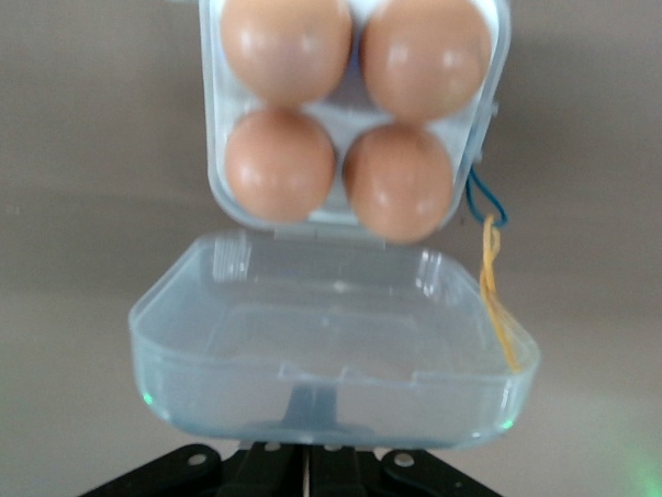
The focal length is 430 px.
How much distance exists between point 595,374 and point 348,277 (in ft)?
0.726

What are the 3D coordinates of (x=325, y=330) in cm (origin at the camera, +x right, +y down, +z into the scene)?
(-0.3, 3.9, 20.2)

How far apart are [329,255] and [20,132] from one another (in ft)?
0.490

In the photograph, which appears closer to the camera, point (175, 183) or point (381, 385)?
point (381, 385)

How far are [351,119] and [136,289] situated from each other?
166 mm

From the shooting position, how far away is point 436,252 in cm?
22.0

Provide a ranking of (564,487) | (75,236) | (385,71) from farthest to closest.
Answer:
(564,487) > (75,236) > (385,71)

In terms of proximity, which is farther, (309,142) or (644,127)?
(644,127)

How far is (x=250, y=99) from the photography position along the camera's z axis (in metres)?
0.151

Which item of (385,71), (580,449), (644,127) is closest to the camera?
(385,71)

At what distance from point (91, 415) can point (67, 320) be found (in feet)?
0.323

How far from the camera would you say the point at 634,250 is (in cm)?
23.7

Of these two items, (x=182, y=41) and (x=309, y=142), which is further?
(x=182, y=41)

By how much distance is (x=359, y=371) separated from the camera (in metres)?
0.195

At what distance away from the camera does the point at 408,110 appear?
0.457 ft

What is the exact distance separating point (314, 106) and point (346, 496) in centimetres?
12.1

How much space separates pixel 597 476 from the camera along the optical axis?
15.59 inches

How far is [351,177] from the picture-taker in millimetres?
159

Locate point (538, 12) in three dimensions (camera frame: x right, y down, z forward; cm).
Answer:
(8.2, -9.3, 16.5)

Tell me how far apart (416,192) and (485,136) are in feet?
0.219

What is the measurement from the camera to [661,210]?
0.725ft

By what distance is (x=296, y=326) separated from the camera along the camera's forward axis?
0.657ft

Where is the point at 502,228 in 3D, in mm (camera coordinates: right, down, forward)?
(91, -10, 224)
